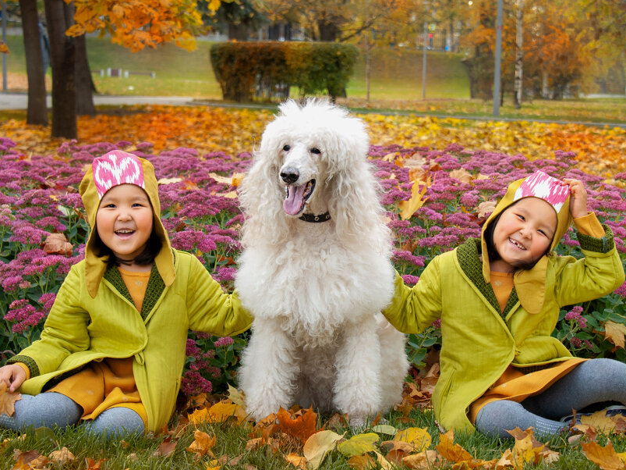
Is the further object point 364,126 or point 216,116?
point 216,116

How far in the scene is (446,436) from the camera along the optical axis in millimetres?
2583

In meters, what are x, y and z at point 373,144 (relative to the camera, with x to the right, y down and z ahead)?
(0.72, -1.09, 8.27)

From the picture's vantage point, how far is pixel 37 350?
10.3ft

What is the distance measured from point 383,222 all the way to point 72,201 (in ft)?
6.52

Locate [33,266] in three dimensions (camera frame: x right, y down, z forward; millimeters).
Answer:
(-1413, 160, 3632)

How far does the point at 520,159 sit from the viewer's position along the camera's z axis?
5804 millimetres

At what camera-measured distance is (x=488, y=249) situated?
3101mm

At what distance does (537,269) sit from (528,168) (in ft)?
8.92

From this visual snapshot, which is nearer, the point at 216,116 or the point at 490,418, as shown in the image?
the point at 490,418

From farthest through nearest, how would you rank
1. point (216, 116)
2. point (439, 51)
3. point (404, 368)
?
point (439, 51) > point (216, 116) > point (404, 368)

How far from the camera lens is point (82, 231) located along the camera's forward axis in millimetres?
4564

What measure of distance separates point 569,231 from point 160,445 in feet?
9.16

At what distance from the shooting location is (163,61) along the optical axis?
48837 mm

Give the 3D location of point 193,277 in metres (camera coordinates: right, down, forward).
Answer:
(-0.55, 0.20, 3.24)

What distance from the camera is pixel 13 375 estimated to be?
2.98 metres

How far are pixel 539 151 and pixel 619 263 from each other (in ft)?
20.6

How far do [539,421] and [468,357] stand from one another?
1.33 feet

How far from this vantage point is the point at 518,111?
22908 millimetres

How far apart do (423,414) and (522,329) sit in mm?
664

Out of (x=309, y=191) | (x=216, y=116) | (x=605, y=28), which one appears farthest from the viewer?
(x=605, y=28)

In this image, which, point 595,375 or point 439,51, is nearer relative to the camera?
point 595,375

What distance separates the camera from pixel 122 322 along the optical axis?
10.1 ft
